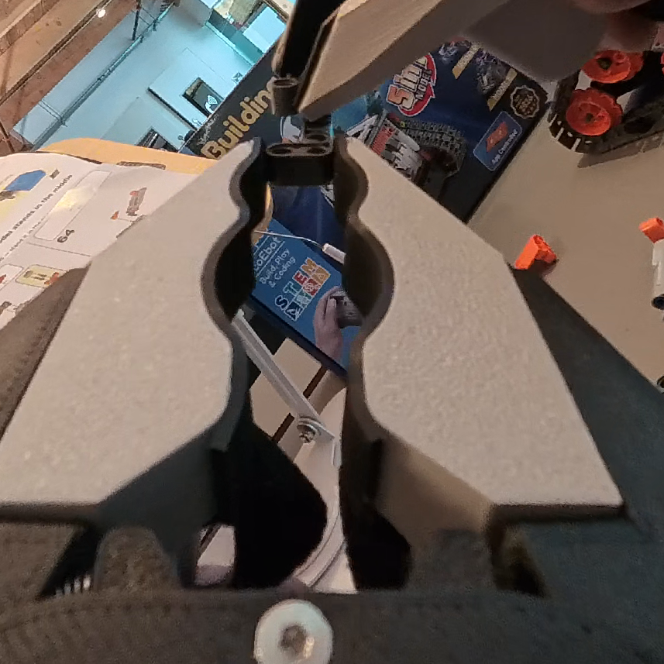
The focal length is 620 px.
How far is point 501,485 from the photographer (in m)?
0.070

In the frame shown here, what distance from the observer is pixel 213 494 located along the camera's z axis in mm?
77

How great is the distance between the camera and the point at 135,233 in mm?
99

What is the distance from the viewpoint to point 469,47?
52.8 cm

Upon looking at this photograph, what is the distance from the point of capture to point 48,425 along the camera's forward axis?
73mm

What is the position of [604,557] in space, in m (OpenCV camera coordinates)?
(0.025, 0.020, 0.065)

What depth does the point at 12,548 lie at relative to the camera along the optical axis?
63 millimetres

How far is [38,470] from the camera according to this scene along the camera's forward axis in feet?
0.226

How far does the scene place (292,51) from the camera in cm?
15.3

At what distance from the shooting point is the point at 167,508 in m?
0.072
